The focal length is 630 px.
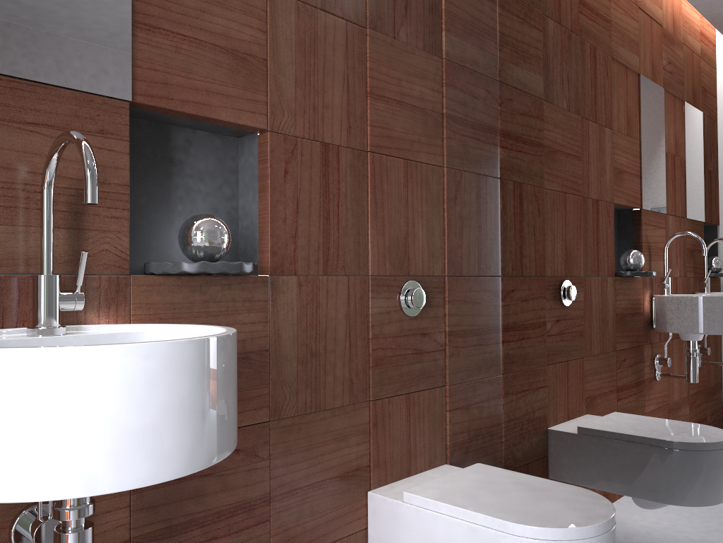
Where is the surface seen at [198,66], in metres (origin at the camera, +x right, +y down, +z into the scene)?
(-0.33, -0.41, 1.26)

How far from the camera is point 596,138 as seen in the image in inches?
71.4

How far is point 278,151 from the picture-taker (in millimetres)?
1398

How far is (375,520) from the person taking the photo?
1.55 meters

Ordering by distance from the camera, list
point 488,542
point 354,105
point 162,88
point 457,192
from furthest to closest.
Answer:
point 457,192 > point 354,105 > point 488,542 > point 162,88

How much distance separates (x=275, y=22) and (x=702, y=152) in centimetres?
112

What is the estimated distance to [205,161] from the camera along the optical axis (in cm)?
140

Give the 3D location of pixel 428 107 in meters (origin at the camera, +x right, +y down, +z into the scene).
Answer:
(0.19, -0.47, 1.78)

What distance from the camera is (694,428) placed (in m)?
1.62

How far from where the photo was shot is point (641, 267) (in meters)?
1.72

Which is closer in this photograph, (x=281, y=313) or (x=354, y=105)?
(x=281, y=313)

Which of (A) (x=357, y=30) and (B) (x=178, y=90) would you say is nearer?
(B) (x=178, y=90)

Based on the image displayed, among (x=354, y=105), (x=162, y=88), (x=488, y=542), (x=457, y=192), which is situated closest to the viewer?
(x=162, y=88)

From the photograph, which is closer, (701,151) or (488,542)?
(488,542)

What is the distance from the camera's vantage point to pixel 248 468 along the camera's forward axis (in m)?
1.32

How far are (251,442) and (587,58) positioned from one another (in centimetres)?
142

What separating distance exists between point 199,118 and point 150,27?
19 cm

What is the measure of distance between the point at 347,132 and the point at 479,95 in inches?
23.8

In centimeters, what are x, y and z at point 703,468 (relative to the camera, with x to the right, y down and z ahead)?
(88, 51, 161)

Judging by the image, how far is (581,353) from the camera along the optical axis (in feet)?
6.03

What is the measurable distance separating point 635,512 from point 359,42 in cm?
146

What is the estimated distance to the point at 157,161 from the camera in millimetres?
1313

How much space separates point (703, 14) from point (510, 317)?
0.99 meters
